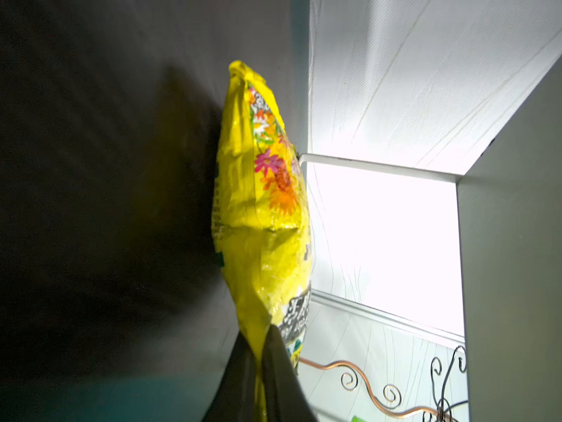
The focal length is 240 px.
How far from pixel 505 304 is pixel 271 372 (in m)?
0.17

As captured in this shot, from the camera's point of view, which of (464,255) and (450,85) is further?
(450,85)

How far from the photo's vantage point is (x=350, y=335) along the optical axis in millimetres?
772

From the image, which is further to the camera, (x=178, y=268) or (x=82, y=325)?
(x=178, y=268)

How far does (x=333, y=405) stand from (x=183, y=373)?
21.41 inches

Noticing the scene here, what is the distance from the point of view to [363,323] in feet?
2.58

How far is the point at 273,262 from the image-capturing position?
77 millimetres

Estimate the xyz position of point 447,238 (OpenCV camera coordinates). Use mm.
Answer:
(313, 48, 480)

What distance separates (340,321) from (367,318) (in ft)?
0.28

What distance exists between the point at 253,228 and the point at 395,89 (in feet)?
0.99

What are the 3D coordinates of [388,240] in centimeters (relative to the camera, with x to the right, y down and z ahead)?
(22.9, 5.8, 53.5)

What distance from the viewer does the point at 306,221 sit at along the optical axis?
93 millimetres

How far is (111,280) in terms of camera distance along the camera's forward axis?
0.208 feet

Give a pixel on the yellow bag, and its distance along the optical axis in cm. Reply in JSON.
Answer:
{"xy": [262, 219], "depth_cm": 7.9}

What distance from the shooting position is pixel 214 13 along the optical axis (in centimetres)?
8.4

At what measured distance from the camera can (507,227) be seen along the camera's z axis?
0.544 ft

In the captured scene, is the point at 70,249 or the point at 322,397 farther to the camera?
the point at 322,397

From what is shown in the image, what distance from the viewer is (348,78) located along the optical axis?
299 millimetres
